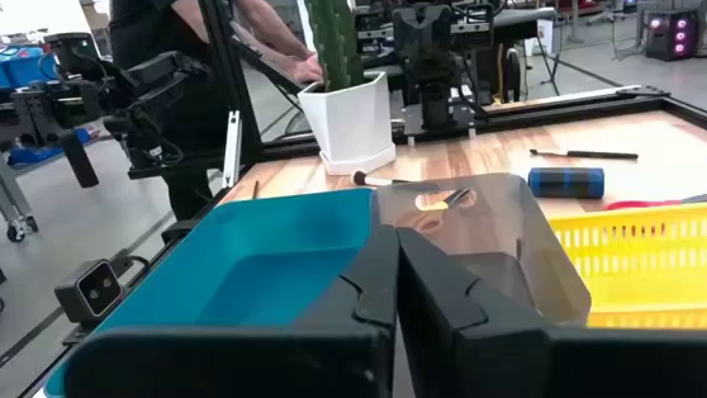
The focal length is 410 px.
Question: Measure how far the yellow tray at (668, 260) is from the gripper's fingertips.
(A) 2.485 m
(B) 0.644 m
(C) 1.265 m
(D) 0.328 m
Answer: (D) 0.328 m

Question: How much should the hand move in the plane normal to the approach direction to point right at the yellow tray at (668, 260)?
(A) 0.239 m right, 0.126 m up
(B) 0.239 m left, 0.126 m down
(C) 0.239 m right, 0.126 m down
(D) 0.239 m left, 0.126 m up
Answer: (C) 0.239 m right, 0.126 m down

